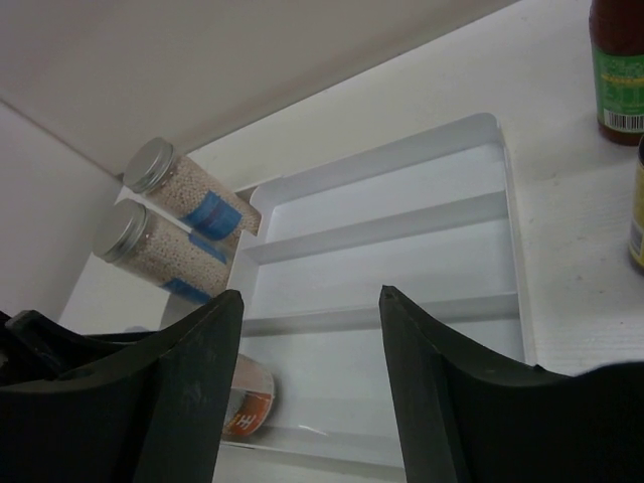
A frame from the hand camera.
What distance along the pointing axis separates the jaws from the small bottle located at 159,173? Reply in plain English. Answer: For the fingertips to be even with the small bottle located at 159,173, the arm must advance 202 millimeters.
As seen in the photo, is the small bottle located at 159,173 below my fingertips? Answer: No.
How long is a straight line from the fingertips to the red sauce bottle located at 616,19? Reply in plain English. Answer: From the fingertips, the distance to the red sauce bottle located at 616,19 comes to 226 millimeters.
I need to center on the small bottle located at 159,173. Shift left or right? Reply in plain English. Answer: In this image, the small bottle located at 159,173 sits on the gripper's left.
